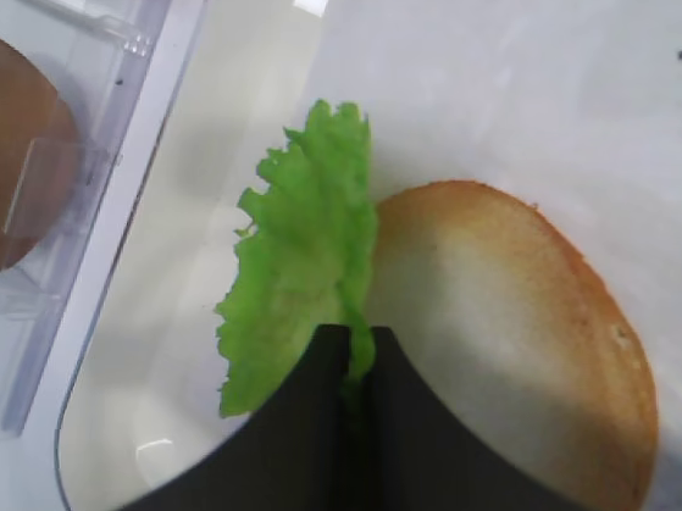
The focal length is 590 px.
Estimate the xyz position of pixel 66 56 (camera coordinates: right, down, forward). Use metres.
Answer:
(-0.119, -0.086, 0.262)

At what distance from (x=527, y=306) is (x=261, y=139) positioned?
0.346 ft

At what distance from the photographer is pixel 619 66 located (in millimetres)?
136

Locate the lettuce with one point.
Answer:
(304, 254)

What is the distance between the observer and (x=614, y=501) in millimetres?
122

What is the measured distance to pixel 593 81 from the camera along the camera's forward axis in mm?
139

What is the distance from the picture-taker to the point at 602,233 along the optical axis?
137 mm

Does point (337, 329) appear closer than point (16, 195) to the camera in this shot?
Yes

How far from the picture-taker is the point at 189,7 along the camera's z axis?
0.727 feet

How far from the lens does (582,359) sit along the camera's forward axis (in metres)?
0.124

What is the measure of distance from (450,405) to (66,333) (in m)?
0.187

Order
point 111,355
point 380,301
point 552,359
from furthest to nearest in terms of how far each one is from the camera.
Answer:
1. point 111,355
2. point 380,301
3. point 552,359

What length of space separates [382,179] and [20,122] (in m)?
0.139

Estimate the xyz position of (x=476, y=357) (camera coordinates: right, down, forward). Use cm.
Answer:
(3.1, 2.3, 13.6)

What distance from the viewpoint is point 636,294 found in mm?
133

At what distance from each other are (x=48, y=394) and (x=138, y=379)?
0.227ft

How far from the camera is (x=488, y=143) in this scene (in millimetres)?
153
